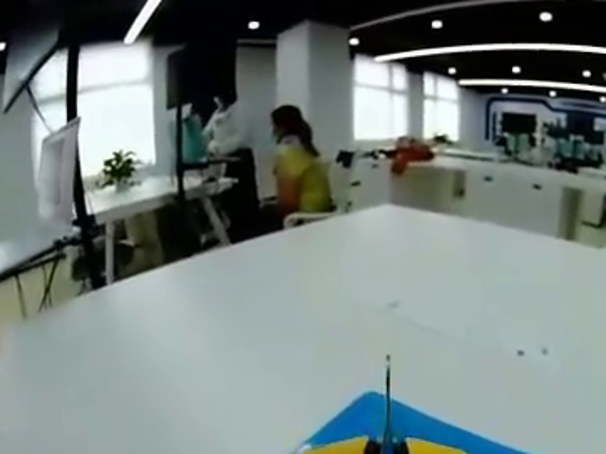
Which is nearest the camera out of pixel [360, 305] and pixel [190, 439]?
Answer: Pixel [190, 439].
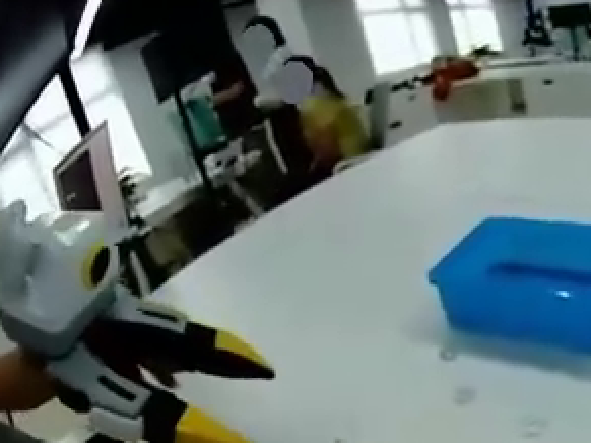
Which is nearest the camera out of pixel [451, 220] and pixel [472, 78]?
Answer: Pixel [451, 220].
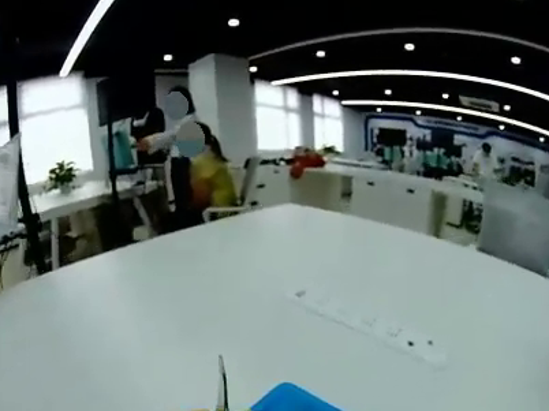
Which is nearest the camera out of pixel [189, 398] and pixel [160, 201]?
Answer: Pixel [189, 398].
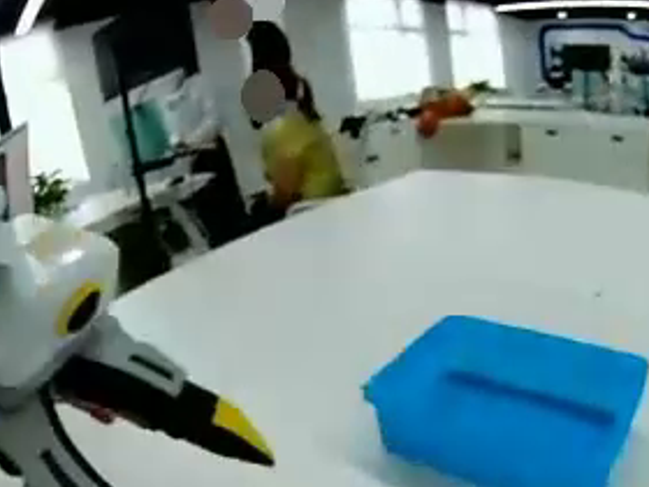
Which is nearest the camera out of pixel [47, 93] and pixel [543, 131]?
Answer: Pixel [543, 131].
